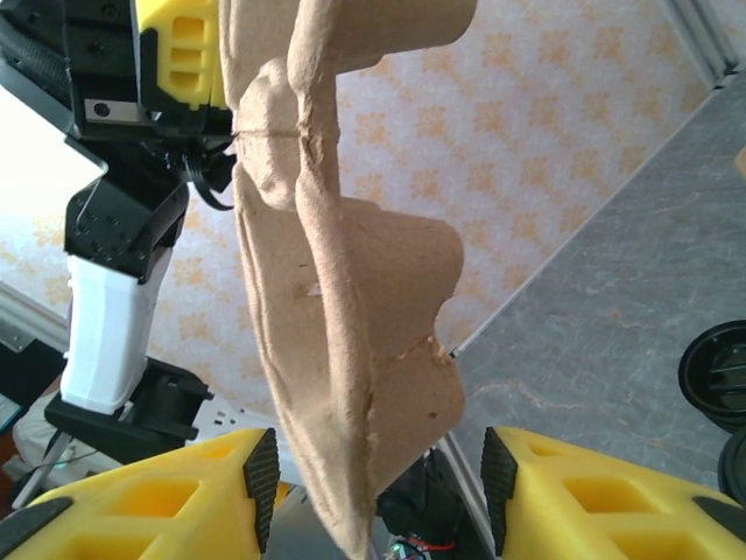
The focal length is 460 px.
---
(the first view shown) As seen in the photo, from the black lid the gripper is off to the left.
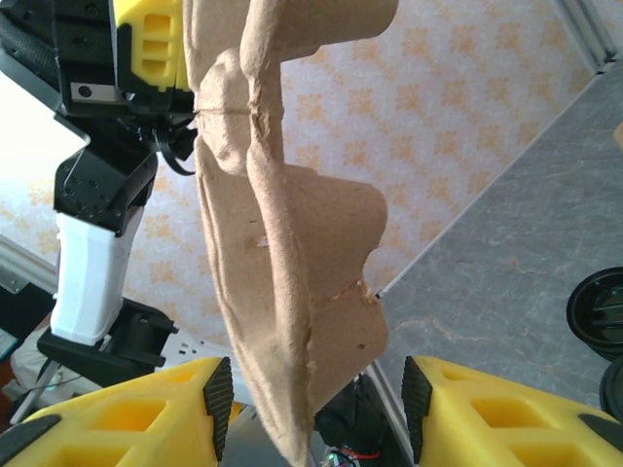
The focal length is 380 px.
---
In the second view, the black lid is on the right.
